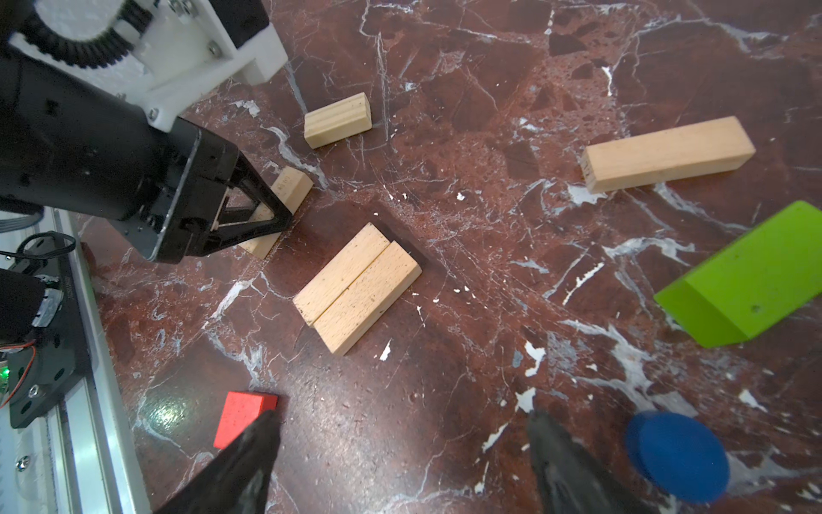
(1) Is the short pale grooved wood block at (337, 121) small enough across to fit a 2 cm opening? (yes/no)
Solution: no
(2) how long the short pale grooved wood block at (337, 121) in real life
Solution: about 6.4 cm
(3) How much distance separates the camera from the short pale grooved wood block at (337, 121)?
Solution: about 25.5 cm
